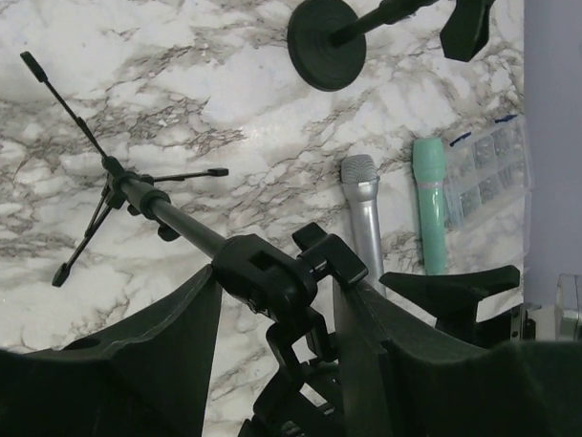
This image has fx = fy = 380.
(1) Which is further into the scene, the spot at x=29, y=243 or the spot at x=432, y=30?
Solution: the spot at x=432, y=30
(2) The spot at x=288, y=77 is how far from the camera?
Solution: 17.6 inches
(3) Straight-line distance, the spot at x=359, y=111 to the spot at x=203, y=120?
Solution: 8.4 inches
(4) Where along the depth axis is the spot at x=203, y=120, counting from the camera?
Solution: 15.9 inches
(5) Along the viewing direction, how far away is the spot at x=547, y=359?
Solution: 1.3 inches
